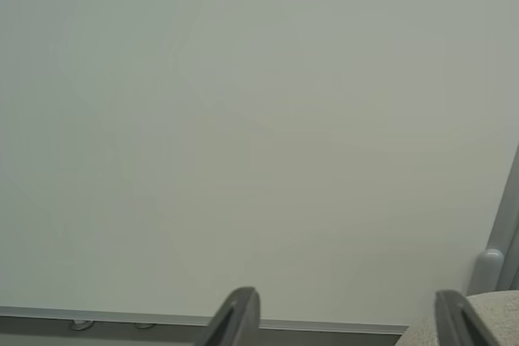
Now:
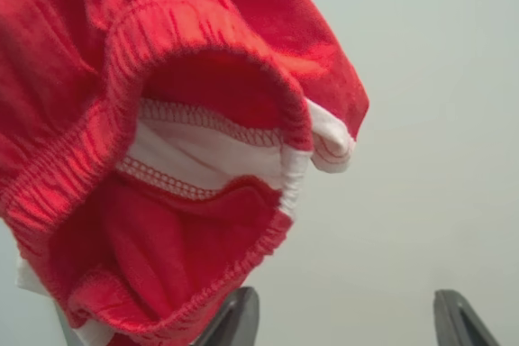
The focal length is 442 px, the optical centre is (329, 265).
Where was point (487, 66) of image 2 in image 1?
out of view
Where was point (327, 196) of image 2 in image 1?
[102, 114]
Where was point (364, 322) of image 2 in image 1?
[181, 255]
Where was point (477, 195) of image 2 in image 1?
[269, 97]
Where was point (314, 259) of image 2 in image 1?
[107, 193]
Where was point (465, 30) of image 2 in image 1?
out of view
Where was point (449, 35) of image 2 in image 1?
out of view
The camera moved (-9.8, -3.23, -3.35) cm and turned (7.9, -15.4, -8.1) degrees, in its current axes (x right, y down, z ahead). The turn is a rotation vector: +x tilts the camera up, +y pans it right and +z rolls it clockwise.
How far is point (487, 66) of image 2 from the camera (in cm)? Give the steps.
Match in image 1: out of view, so can't triangulate
Depth by eye: about 51.2 cm
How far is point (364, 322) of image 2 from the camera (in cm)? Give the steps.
Match in image 1: (181, 255)
Lens distortion: small
With the camera's turn undone = (181, 255) rotated by (-7.9, 15.4, 8.1) degrees = (303, 304)
Disparity in x = 303 - 364 = -61 px
Pixels from centre = 303 - 329 = -26 px
Depth = (focal length * move right - pixels from centre * move ahead) / disparity = (442 * (-9.8) - (-26) * (-3.35)) / (-61) = (-4331.6 - 87.1) / (-61) = -4418.7 / (-61) = 72.4 cm
